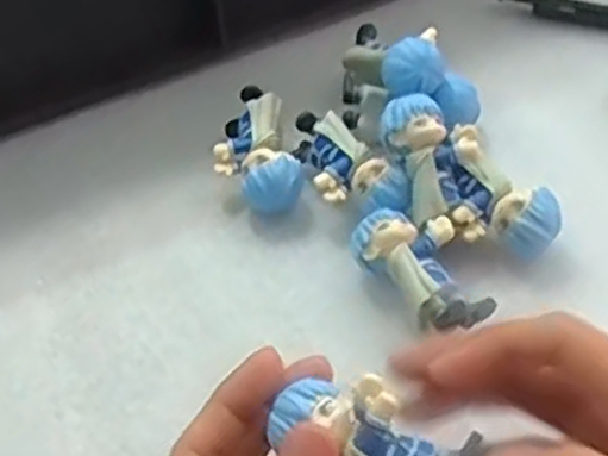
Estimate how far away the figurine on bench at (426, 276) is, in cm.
36.7
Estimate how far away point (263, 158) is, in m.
0.406
